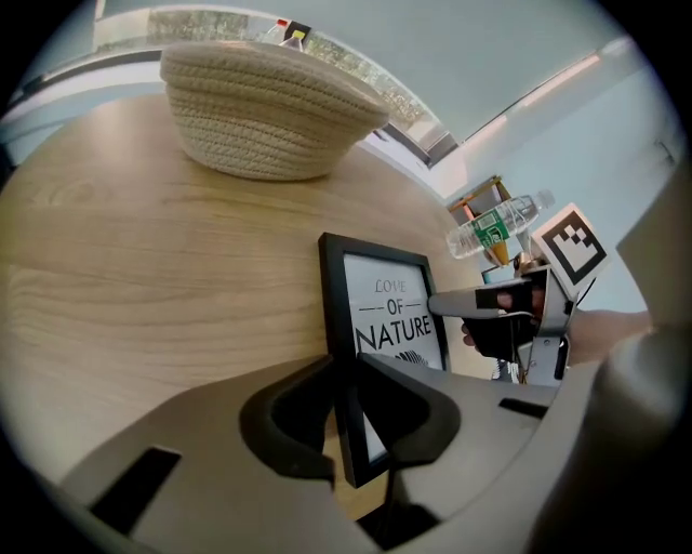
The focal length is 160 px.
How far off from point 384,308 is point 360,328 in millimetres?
28

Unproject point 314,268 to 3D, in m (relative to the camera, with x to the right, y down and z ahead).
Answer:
(-0.027, -0.005, 0.132)

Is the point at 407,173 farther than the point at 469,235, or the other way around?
the point at 407,173

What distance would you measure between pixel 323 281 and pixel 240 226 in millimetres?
75

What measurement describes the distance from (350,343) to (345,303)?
0.032 m

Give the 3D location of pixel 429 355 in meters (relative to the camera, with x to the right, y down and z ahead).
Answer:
(0.083, 0.082, 0.145)

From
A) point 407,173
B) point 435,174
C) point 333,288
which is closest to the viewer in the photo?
point 333,288

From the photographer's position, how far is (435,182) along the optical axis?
2.805 feet

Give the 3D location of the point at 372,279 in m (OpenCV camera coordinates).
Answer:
(0.022, 0.005, 0.140)

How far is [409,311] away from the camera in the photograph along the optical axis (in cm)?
14.9

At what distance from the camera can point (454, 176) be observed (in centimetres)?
78.8

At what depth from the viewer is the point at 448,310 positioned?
0.157m

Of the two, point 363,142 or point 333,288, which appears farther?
point 363,142

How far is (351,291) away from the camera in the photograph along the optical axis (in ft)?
0.420

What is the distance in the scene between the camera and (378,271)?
0.147 m

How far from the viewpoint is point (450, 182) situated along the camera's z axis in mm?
812

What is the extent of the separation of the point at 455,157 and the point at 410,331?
114.4 centimetres

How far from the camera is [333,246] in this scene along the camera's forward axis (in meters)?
0.135

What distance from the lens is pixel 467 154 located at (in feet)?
2.270

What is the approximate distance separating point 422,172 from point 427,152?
0.322 m

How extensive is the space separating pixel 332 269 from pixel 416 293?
107 millimetres

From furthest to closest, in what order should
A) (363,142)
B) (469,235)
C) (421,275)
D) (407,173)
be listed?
(407,173) > (363,142) > (469,235) > (421,275)
